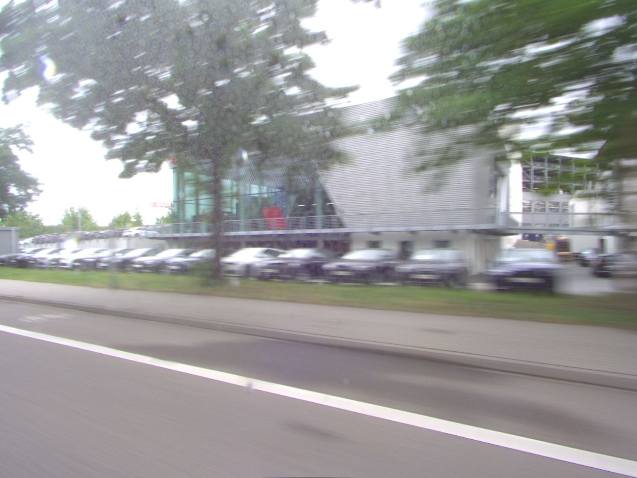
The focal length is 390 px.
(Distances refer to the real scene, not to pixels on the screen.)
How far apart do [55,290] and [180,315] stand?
682 cm

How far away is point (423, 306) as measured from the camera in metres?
8.13

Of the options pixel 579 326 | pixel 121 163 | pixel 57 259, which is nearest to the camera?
pixel 579 326

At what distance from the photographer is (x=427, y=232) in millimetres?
27519

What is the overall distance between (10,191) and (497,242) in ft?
144

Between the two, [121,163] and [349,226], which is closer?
[121,163]

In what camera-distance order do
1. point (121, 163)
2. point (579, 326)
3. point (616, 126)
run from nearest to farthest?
point (616, 126) < point (579, 326) < point (121, 163)

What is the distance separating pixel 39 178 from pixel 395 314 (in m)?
24.0

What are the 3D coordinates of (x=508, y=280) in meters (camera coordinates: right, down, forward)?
(5.00, 1.06, 10.45)

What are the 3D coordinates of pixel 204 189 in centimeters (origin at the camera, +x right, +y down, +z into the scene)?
(-352, -146, 1195)

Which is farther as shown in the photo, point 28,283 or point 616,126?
point 28,283

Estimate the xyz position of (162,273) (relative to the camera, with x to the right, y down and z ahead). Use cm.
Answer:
(-622, 131, 1539)

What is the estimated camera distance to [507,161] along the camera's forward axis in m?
10.1

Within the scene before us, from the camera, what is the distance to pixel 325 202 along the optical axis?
5412cm

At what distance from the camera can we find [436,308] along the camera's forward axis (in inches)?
316

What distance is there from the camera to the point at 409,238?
28144 mm

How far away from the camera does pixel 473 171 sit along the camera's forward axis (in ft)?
85.2

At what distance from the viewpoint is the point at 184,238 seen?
39625 mm

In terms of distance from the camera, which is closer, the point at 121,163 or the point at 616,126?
the point at 616,126

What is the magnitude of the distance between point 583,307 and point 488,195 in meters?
27.1

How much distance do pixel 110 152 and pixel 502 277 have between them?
12598mm

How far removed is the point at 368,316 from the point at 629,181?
8.58 meters

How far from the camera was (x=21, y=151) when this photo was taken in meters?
22.9
